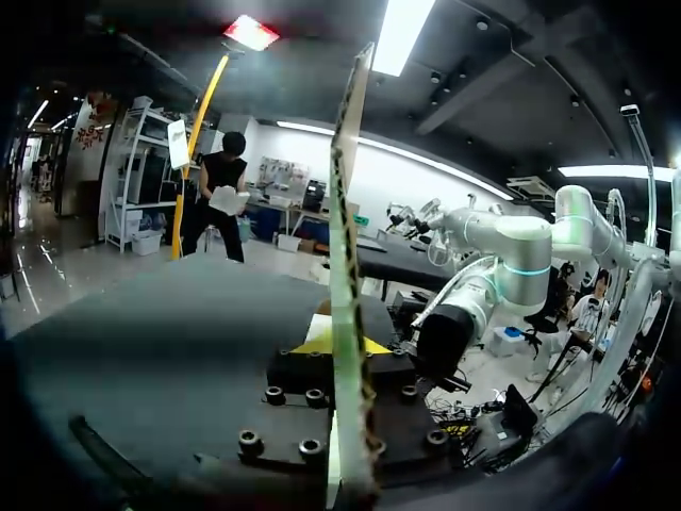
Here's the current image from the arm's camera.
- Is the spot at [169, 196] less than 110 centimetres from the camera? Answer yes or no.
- no
